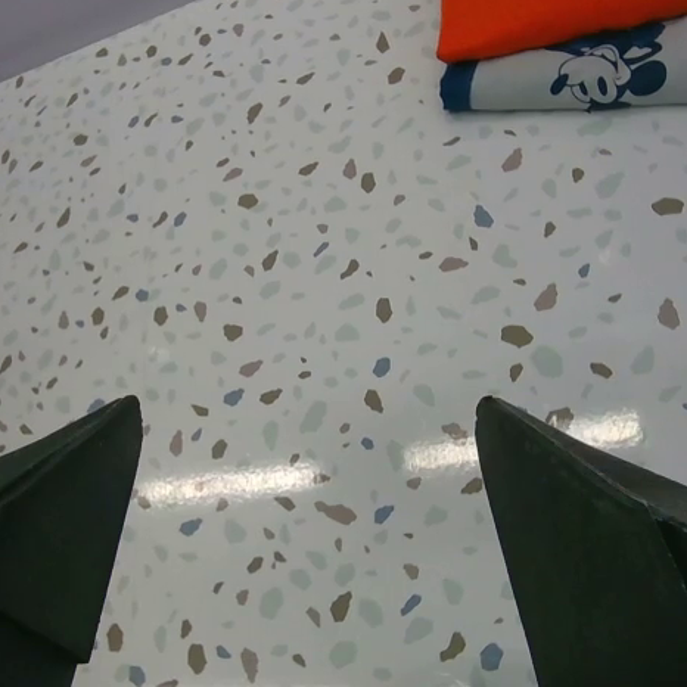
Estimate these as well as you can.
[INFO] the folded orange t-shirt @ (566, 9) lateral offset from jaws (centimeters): right: 18.2
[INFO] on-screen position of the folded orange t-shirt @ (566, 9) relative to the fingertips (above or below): above
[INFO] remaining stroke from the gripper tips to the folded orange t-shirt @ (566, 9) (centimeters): 36.3
